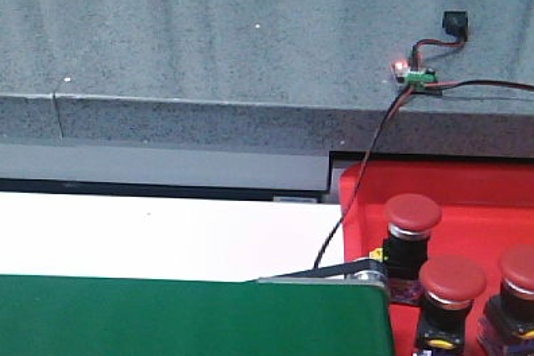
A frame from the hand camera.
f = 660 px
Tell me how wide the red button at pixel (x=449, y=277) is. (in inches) 1.5in
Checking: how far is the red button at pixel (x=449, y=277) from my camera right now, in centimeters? 38.5cm
